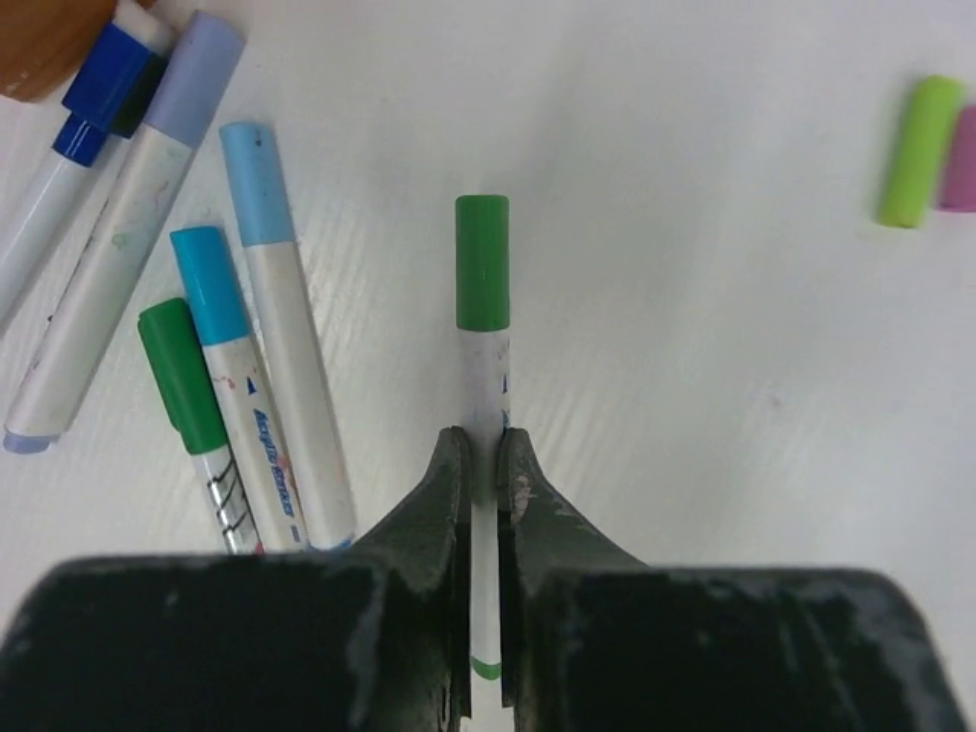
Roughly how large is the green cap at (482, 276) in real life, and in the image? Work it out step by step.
Real span ~ 3.0 cm
Edge pixels: (482, 195), (482, 331)
Span in pixels = 331 - 195 = 136 px
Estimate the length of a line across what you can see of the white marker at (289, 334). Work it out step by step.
Real span ~ 1.3 cm
Edge pixels: (264, 340), (314, 329)
Span in pixels = sqrt((314 - 264)**2 + (340 - 329)**2) = 51 px
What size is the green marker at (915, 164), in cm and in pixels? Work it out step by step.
Real span ~ 4.3 cm
Edge pixels: (897, 226), (942, 77)
Span in pixels = sqrt((942 - 897)**2 + (226 - 77)**2) = 156 px
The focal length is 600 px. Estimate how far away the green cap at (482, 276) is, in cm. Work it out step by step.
Distance = focal length * real span / span in pixels = 600 * 3.0 / 136 = 13.2 cm
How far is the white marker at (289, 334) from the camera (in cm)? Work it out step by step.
Distance = focal length * real span / span in pixels = 600 * 1.3 / 51 = 15.3 cm
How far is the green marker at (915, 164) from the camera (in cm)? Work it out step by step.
Distance = focal length * real span / span in pixels = 600 * 4.3 / 156 = 16.5 cm
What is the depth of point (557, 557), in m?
0.074
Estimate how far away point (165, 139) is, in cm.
14.5
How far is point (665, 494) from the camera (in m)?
0.192
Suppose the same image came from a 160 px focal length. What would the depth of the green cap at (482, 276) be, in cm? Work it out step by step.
Distance = focal length * real span / span in pixels = 160 * 3.0 / 136 = 3.5 cm
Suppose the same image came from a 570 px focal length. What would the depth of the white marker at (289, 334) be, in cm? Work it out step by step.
Distance = focal length * real span / span in pixels = 570 * 1.3 / 51 = 14.5 cm
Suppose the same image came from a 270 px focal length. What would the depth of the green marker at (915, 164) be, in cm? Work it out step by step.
Distance = focal length * real span / span in pixels = 270 * 4.3 / 156 = 7.4 cm
